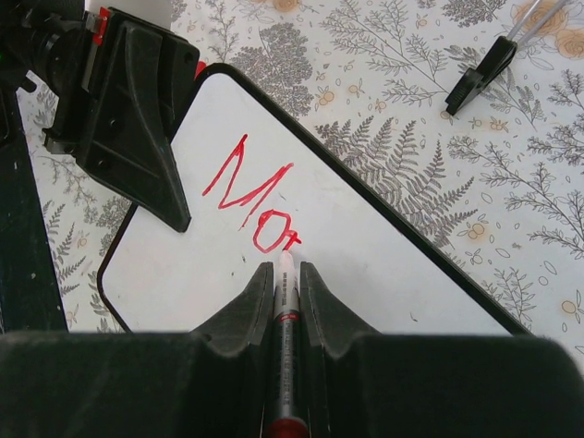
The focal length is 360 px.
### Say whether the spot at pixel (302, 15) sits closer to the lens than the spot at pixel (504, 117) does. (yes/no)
no

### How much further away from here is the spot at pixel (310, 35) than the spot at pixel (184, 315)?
The distance from the camera to the spot at pixel (310, 35) exceeds that to the spot at pixel (184, 315) by 14.1 cm.

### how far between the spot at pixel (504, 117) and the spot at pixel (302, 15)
The Euclidean distance from the spot at pixel (504, 117) to the spot at pixel (302, 15) measures 23.5 cm.

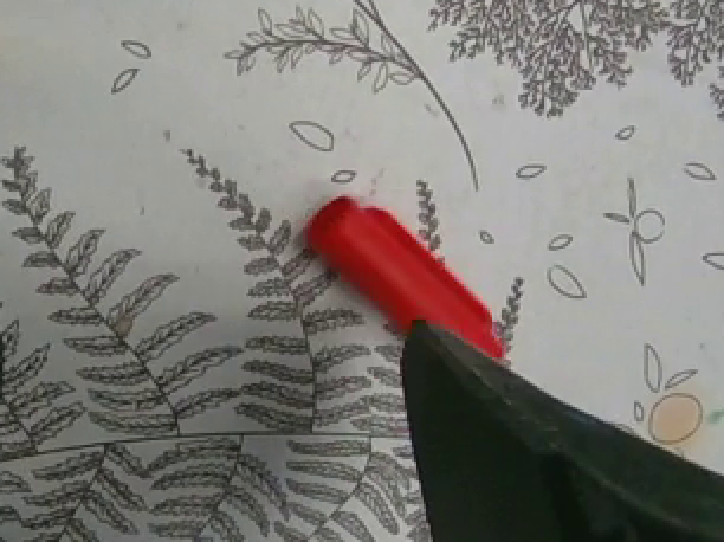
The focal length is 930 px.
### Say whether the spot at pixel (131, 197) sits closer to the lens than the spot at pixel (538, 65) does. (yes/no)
yes

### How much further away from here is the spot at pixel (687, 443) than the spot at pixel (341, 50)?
The distance from the camera to the spot at pixel (687, 443) exceeds that to the spot at pixel (341, 50) by 4.7 cm.

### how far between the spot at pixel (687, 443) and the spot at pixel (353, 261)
The Euclidean distance from the spot at pixel (687, 443) to the spot at pixel (353, 261) measures 9.0 cm.

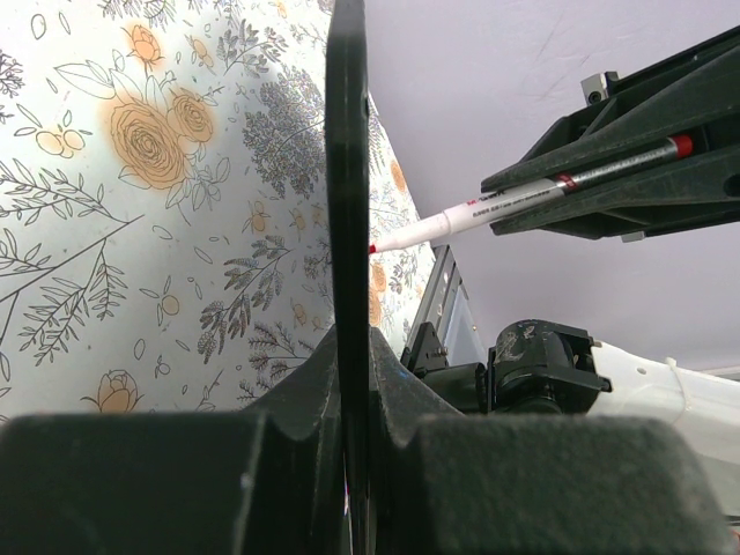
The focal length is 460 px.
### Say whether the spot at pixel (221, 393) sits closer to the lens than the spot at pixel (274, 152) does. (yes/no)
yes

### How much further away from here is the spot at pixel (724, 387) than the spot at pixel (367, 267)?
The distance from the camera to the spot at pixel (724, 387) exceeds that to the spot at pixel (367, 267) by 25.4 cm.

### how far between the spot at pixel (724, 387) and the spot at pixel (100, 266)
The Euclidean distance from the spot at pixel (724, 387) to the spot at pixel (100, 266) measures 40.1 cm.

